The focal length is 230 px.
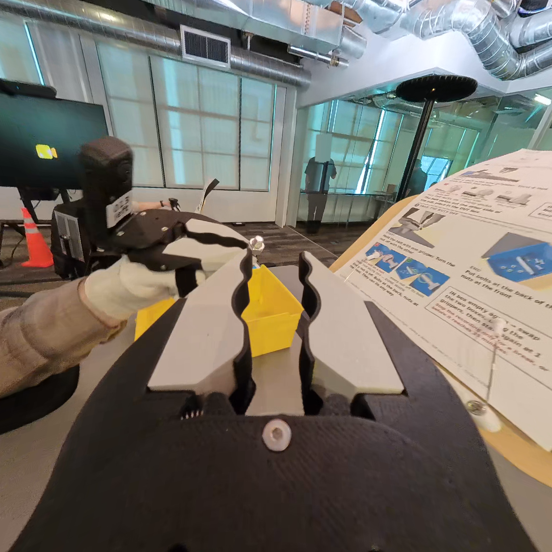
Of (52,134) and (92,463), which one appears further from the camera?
(52,134)

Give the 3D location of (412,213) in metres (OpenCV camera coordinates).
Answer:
(0.220, -0.100, 0.371)

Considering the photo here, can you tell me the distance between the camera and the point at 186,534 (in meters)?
0.038

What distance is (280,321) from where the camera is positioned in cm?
42.5

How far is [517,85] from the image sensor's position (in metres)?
2.694

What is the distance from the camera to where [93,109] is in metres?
2.671

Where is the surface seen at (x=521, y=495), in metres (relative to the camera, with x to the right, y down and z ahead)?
(0.306, 0.274, 0.289)

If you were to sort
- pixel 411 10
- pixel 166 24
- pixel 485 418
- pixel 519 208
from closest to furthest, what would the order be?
pixel 485 418 < pixel 519 208 < pixel 411 10 < pixel 166 24

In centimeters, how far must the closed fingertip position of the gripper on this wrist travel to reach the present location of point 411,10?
349.6

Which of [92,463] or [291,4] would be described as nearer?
[92,463]

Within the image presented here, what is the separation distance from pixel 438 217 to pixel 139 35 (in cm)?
465.0

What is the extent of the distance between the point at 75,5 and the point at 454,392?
4866 mm

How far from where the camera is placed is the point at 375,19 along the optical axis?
234.9 centimetres

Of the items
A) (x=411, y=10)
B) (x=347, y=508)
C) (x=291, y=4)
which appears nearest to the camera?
(x=347, y=508)

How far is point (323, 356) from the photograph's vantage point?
71mm

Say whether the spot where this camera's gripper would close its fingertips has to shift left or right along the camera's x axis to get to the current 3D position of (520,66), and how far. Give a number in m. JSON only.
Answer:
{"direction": "right", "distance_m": 2.440}

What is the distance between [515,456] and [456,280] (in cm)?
16.8

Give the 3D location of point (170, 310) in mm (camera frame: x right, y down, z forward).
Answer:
(-40, 13, 88)

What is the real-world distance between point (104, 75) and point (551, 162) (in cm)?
544.0

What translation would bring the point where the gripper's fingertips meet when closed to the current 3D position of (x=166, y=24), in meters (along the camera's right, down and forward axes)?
(-1.658, -3.770, 3.338)

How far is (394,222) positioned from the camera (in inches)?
15.09

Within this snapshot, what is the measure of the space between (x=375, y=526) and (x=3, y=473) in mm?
443

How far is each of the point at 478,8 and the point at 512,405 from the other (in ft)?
10.422

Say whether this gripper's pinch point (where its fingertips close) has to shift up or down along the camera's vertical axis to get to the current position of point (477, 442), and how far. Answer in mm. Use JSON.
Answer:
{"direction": "down", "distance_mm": 52}

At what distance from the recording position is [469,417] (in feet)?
0.186

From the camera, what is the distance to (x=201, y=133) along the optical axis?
14.858 ft
